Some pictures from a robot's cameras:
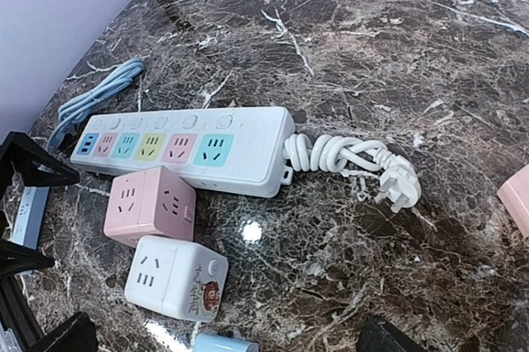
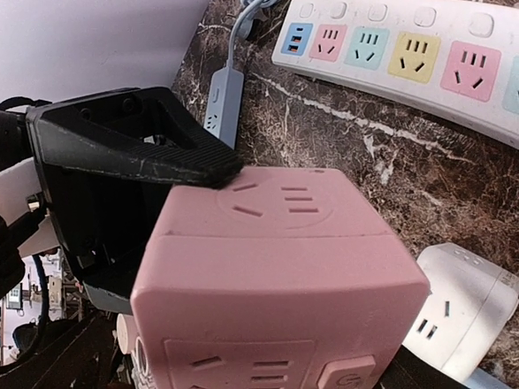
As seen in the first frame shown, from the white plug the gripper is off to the right.
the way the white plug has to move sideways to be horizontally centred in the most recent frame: left.
